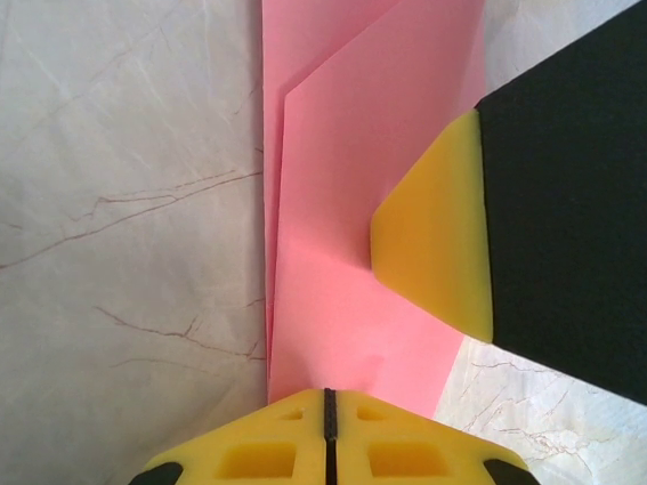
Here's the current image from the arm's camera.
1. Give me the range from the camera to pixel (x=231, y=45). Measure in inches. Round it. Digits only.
3
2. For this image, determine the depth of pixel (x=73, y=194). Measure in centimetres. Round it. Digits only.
7
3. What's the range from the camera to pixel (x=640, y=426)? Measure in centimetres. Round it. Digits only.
29
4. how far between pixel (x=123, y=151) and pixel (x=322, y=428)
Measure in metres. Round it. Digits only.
0.06
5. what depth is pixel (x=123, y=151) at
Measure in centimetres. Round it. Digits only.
7
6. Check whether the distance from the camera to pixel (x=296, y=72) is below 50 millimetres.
No
